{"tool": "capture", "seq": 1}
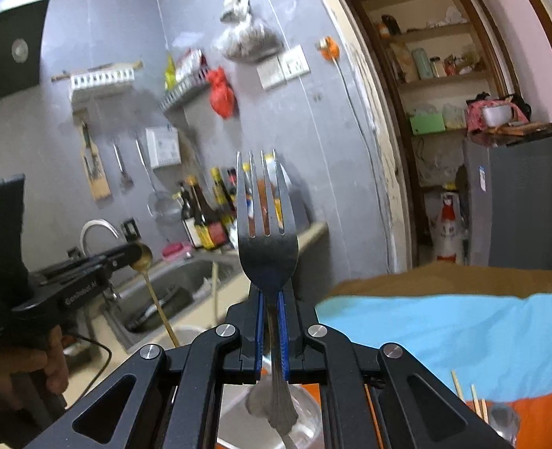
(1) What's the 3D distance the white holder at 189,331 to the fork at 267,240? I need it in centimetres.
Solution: 18.5
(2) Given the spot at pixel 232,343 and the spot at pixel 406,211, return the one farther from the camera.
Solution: spot at pixel 406,211
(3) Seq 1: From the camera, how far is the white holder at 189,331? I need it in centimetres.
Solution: 22.7
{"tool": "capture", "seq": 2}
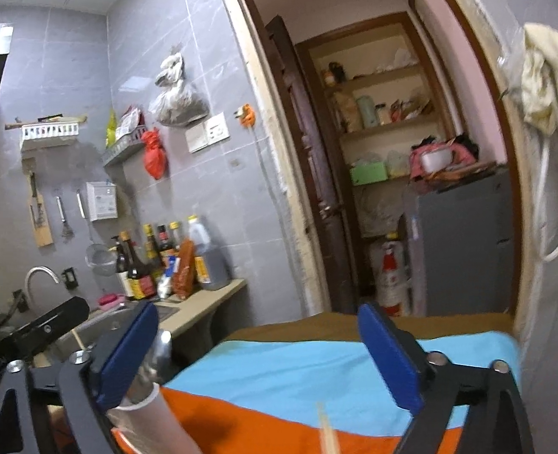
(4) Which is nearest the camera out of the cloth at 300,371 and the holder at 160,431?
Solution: holder
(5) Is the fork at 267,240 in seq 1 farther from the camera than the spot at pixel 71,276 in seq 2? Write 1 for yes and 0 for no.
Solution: 0
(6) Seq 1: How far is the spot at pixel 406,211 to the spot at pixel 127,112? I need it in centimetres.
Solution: 105.2
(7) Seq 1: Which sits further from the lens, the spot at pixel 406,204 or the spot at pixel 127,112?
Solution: spot at pixel 127,112
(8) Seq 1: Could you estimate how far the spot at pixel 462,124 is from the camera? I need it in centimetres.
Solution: 122.7
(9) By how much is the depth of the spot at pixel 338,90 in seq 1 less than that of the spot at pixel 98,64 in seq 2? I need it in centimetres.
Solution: 32.4
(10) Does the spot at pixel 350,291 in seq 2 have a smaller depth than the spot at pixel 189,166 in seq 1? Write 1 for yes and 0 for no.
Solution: 0
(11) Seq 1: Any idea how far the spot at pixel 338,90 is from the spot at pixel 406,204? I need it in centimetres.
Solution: 37.7
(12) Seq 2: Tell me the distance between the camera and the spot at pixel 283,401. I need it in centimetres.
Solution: 29.5
